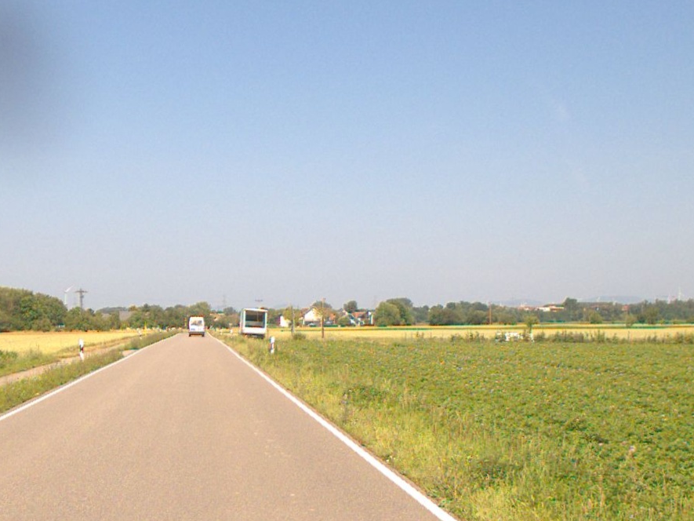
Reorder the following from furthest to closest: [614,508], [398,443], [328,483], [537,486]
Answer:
[398,443] > [328,483] > [537,486] > [614,508]

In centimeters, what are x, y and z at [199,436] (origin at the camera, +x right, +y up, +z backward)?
(-200, -228, -1703)

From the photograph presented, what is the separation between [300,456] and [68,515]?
4.87 metres

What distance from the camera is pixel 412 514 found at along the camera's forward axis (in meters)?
10.4

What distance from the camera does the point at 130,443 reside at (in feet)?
52.3

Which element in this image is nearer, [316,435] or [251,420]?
[316,435]

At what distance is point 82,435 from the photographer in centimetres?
1753

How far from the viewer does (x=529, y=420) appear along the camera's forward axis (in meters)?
19.9

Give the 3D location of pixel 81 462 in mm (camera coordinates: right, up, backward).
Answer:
(-2986, -2169, -13983)

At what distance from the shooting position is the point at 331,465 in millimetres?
13799

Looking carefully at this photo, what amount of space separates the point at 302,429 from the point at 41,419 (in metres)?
5.46

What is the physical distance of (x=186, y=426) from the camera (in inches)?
736

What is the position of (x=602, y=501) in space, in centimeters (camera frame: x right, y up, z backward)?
(193, -175, -979)

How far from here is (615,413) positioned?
2331 centimetres

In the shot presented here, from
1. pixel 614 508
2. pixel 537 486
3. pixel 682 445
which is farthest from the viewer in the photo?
pixel 682 445

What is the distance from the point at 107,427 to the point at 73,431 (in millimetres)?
775

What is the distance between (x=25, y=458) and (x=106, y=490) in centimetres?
345

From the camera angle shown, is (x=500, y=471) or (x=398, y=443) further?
(x=398, y=443)

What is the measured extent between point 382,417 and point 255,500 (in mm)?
8080

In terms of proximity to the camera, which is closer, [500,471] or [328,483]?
[500,471]

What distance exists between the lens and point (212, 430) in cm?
1797

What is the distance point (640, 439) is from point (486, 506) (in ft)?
27.3

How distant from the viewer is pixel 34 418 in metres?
21.3
